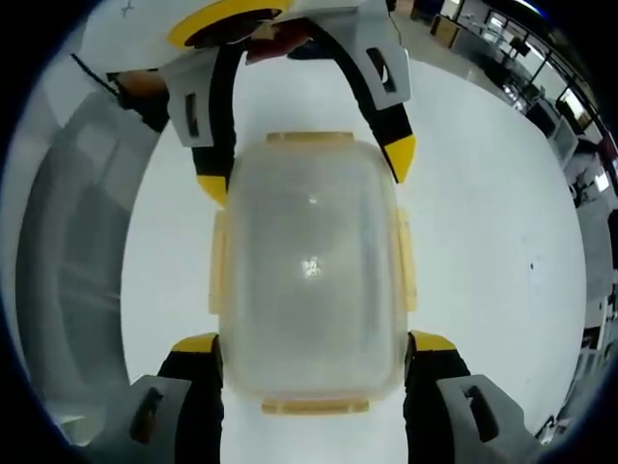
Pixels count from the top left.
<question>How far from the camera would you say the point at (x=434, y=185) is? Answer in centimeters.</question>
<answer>Depth: 20.5 centimeters.</answer>
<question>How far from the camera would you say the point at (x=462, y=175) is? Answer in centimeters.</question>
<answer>Depth: 21.1 centimeters.</answer>
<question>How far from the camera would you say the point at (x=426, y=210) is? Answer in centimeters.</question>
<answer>Depth: 19.6 centimeters.</answer>
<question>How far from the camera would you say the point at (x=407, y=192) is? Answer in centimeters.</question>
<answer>Depth: 20.1 centimeters.</answer>
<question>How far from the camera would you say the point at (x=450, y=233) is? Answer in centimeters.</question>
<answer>Depth: 18.9 centimeters.</answer>
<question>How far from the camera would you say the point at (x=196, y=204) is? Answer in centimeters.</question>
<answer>Depth: 19.7 centimeters.</answer>
